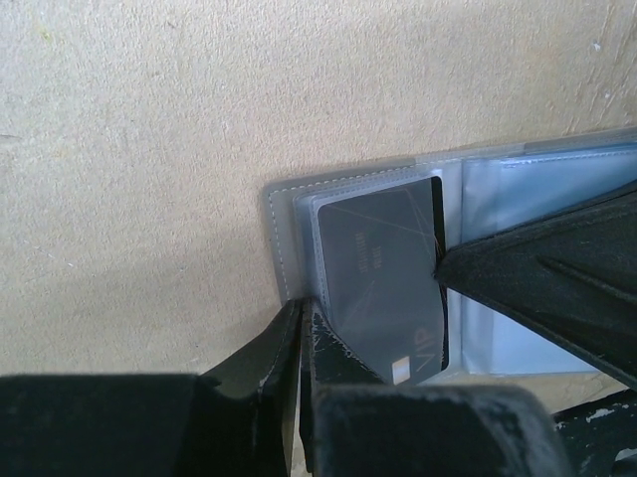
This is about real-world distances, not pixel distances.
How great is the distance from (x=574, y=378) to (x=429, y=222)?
0.426 ft

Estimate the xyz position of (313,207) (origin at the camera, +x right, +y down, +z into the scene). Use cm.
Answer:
(-0.4, -1.2, 13.8)

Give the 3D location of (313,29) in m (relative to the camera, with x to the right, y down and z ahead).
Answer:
(-0.003, -0.069, 0.125)

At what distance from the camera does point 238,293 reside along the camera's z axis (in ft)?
0.485

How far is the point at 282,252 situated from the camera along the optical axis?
0.479ft

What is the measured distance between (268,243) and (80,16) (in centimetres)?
9.0

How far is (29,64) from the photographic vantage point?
0.113 metres

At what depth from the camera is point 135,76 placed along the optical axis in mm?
119

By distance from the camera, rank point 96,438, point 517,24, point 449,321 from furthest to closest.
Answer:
point 449,321 > point 517,24 > point 96,438

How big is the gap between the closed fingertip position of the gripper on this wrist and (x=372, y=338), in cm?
3.2

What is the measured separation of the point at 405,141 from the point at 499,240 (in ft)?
0.161

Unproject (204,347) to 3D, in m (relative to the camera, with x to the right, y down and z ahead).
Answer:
(-0.047, 0.041, 0.152)

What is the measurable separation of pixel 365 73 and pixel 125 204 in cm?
9.3

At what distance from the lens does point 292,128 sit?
0.438ft

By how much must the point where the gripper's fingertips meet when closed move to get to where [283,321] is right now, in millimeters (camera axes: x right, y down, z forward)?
(-4, -2, -35)

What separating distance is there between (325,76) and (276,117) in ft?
0.072

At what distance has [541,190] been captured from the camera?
0.142 m

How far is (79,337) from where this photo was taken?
0.460 ft

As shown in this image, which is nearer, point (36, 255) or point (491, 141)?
point (36, 255)

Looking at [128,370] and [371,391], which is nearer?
[371,391]

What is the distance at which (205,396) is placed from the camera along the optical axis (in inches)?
1.33

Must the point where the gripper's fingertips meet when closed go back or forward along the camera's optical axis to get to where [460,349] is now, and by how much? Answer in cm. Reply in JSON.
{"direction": "forward", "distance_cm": 2.7}

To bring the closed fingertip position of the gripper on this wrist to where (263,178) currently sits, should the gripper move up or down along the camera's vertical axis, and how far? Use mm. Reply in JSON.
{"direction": "up", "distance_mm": 47}

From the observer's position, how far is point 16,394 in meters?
0.032

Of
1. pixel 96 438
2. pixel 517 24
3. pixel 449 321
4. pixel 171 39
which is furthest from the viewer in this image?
pixel 449 321
